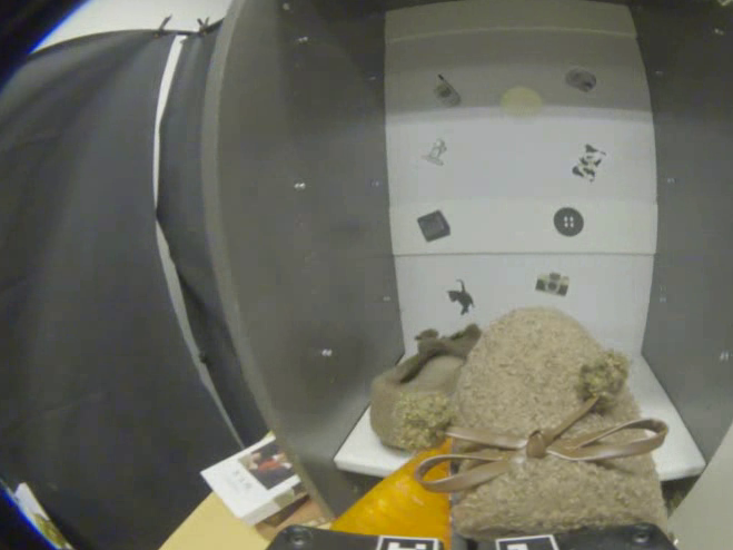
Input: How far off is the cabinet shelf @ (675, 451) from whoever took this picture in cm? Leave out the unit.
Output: 17.7
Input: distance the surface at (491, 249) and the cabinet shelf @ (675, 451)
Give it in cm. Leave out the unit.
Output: 32.5
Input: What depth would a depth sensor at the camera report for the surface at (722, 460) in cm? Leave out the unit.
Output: 12.4
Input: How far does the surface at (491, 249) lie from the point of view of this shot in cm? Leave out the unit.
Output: 40.7
